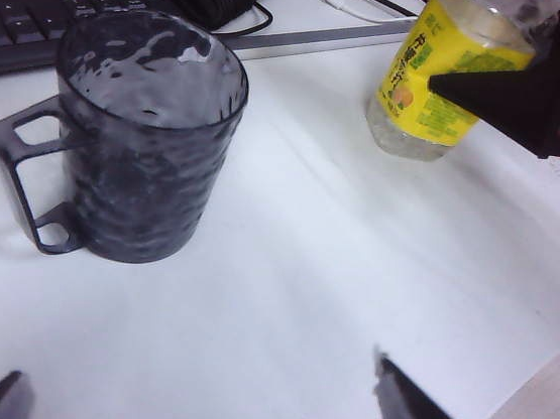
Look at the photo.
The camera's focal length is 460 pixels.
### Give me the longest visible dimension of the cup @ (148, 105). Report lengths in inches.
4.8

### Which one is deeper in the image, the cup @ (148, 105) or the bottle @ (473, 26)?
bottle

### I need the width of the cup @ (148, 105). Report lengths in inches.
3.0

